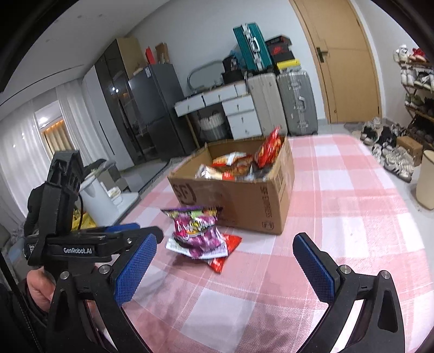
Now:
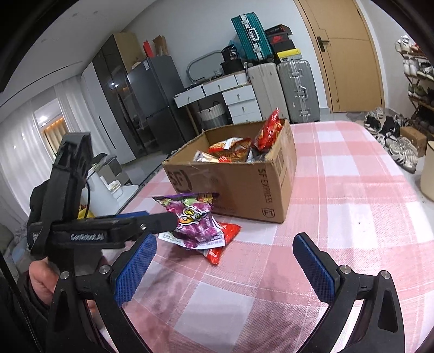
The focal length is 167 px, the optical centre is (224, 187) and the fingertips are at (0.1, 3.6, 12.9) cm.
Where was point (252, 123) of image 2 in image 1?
[253, 140]
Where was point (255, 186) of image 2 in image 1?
[256, 201]
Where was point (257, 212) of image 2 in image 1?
[257, 224]
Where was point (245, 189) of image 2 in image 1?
[247, 204]
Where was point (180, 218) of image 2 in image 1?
[187, 230]
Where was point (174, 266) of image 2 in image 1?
[179, 274]
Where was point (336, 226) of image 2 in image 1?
[330, 238]
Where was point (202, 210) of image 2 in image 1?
[207, 222]
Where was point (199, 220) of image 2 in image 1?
[204, 232]
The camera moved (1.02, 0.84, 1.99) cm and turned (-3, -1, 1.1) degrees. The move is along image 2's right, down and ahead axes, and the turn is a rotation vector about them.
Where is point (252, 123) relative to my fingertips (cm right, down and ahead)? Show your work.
Same point in image 1: (253, 140)
Lens distortion: small
Corrected for the turn = (253, 140) rotated by (3, 1, -1.1) degrees = (256, 130)
Shift in y = 130 - 123 = 7 px, too small to triangulate
Depth by eye ~ 32.7 cm
Right of the camera ~ 5.8 cm
Down from the camera ~ -13.4 cm
Offset = (right, down, depth) - fingertips = (5.8, -13.4, 32.7) - (0.1, 3.6, 12.9) = (5.7, -17.0, 19.8) cm
If I closed now, would that point be between the fingertips? no
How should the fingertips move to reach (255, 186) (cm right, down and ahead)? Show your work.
Same point in image 1: (256, 201)
Lens distortion: small
Corrected for the turn = (256, 201) rotated by (3, 1, -1.1) degrees = (259, 192)
Shift in y = 192 - 186 = 6 px, too small to triangulate
Depth by eye ~ 21.1 cm
Right of the camera = (x - centre x) * depth / focal length = (255 - 224) * 21.1 / 167 = 3.9 cm
Down from the camera = (y - centre y) * depth / focal length = (186 - 187) * 21.1 / 167 = -0.1 cm
Offset = (right, down, depth) - fingertips = (3.9, -0.1, 21.1) - (0.1, 3.6, 12.9) = (3.8, -3.7, 8.2) cm
If I closed now, would that point be between the fingertips? no
